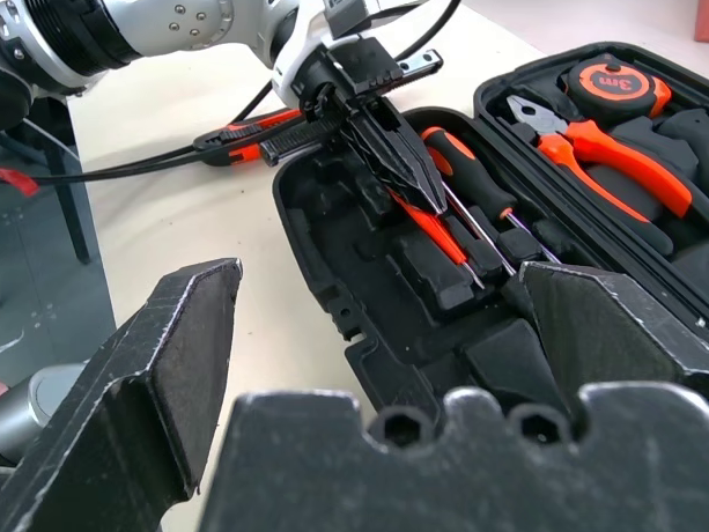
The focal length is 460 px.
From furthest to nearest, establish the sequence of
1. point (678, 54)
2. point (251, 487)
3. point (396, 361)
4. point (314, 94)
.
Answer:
point (678, 54), point (314, 94), point (396, 361), point (251, 487)

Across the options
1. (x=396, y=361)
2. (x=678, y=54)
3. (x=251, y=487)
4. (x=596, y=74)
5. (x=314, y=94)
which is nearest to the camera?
(x=251, y=487)

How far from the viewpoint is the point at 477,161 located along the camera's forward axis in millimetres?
281

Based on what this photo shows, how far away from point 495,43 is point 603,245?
258mm

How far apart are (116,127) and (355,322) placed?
300mm

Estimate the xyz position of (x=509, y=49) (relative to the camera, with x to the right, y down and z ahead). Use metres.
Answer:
(0.136, -0.190, 0.400)

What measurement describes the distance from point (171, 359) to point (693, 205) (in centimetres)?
27.6

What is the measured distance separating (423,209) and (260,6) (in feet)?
0.499

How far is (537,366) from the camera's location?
7.99 inches

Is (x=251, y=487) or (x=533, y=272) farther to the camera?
(x=533, y=272)

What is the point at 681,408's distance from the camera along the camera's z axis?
0.051 metres

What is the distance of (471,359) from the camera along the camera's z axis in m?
0.212

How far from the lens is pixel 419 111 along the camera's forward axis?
307 millimetres

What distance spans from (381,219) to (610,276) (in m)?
0.203

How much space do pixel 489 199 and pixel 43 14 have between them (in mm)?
262

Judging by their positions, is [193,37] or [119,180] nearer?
[193,37]

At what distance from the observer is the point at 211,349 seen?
8.1 centimetres

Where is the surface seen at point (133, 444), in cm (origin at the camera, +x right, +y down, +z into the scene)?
(-2.9, 2.4, 6.1)

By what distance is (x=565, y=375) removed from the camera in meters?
0.087

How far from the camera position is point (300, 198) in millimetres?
290

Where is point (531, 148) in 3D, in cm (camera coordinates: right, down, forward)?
(10.7, -7.1, 27.7)

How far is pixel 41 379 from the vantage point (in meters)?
0.370

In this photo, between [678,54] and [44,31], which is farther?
[678,54]
